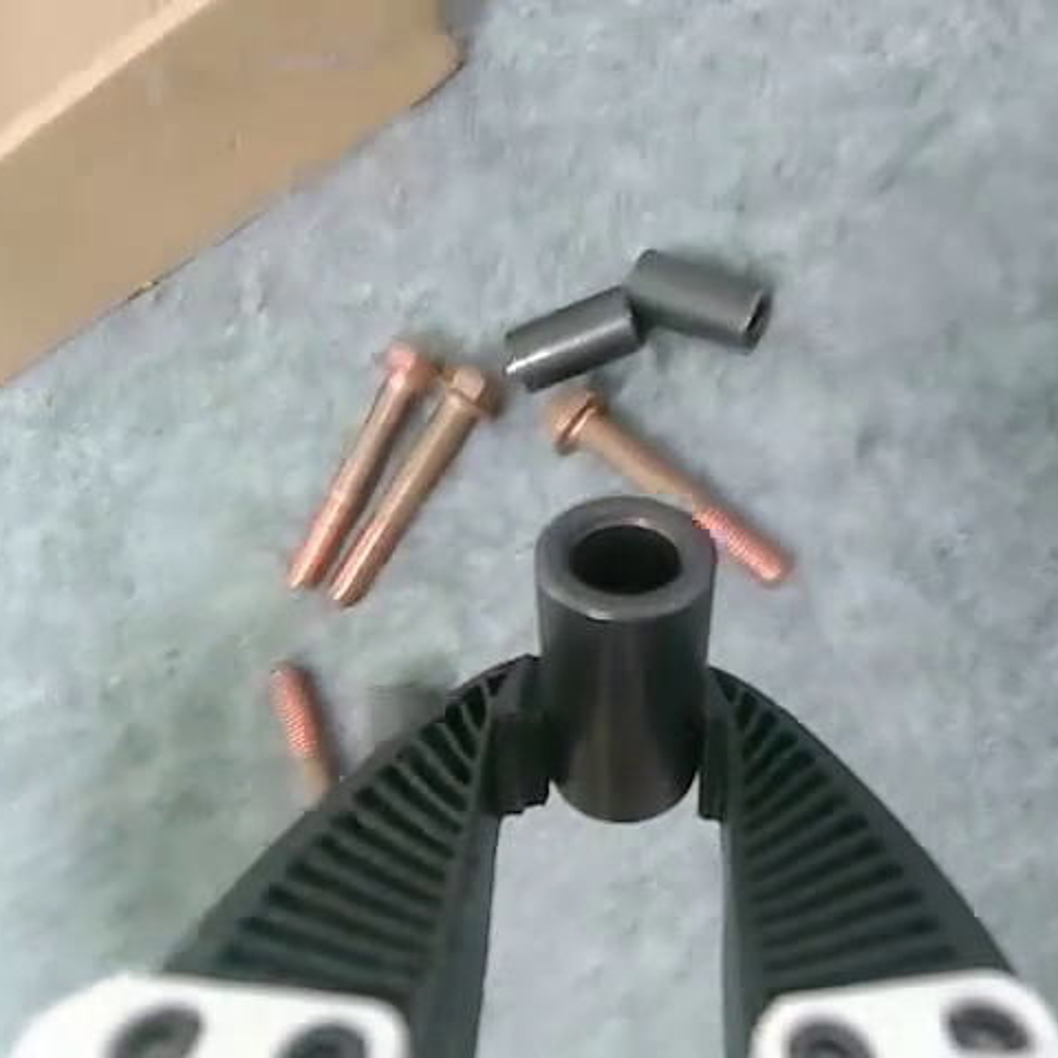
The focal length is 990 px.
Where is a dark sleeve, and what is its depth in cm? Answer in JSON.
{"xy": [622, 653], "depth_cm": 10.6}
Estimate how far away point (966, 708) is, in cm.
23.7
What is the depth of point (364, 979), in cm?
8.0
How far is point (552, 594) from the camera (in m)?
0.106
